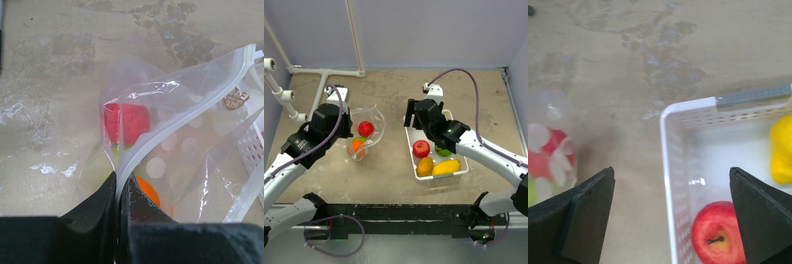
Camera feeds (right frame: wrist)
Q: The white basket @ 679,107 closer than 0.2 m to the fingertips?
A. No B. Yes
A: B.
